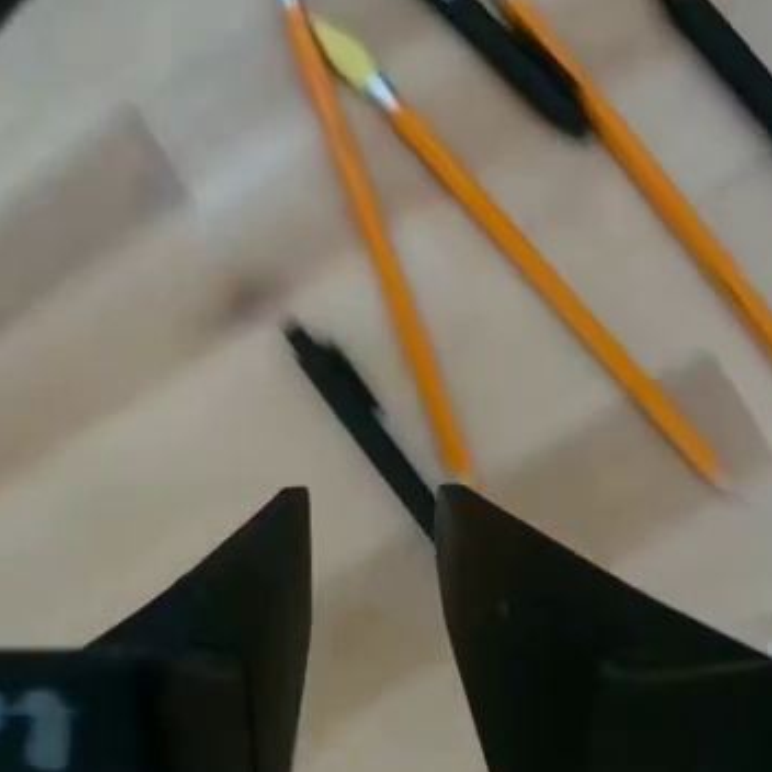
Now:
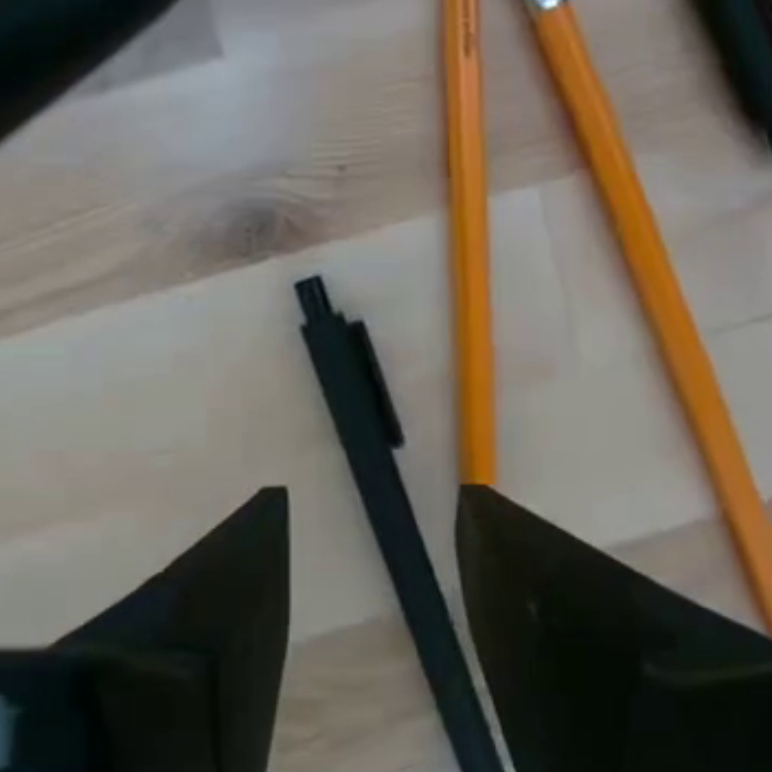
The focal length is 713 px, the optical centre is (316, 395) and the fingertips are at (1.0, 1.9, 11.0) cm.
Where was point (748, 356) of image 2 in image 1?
[607, 277]
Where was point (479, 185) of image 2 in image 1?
[381, 230]
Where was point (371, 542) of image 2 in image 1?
[382, 484]
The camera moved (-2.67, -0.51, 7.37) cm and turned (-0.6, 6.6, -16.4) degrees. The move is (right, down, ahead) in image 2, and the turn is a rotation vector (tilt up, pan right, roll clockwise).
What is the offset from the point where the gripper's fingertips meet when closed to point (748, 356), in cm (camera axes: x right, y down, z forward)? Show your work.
Same point in image 1: (607, 277)
Lens distortion: small
Without the rotation = (607, 277) rotated by (0.6, -6.6, 16.4) degrees = (538, 347)
Parallax in x = 538 - 748 = -210 px
Pixels from centre = 538 - 316 = 222 px
Depth = (focal length * move right - pixels from centre * move ahead) / parallax = (713 * (-2.67) - 222 * 7.37) / (-210) = (-1903.71 - 1636.14) / (-210) = -3539.85 / (-210) = 16.9 cm
Right of the camera ≈ 10.4 cm
Down from the camera ≈ -0.9 cm
Offset = (right, down, depth) - fingertips = (10.4, -0.9, 16.9) - (1.0, 1.9, 11.0) = (9.4, -2.8, 5.9) cm
Is that point where the fingertips would close? no
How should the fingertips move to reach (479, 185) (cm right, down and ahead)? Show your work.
Same point in image 1: (381, 230)
Lens distortion: small
Without the rotation = (381, 230) rotated by (0.6, -6.6, 16.4) degrees = (345, 237)
Parallax in x = 345 - 479 = -134 px
Pixels from centre = 345 - 316 = 29 px
Depth = (focal length * move right - pixels from centre * move ahead) / parallax = (713 * (-2.67) - 29 * 7.37) / (-134) = (-1903.71 - 213.73) / (-134) = -2117.44 / (-134) = 15.8 cm
Right of the camera = (x - centre x) * depth / focal length = (479 - 316) * 15.8 / 713 = 3.6 cm
Down from the camera = (y - centre y) * depth / focal length = (185 - 395) * 15.8 / 713 = -4.7 cm
Offset = (right, down, depth) - fingertips = (3.6, -4.7, 15.8) - (1.0, 1.9, 11.0) = (2.6, -6.6, 4.8) cm
Is that point where the fingertips would close? no
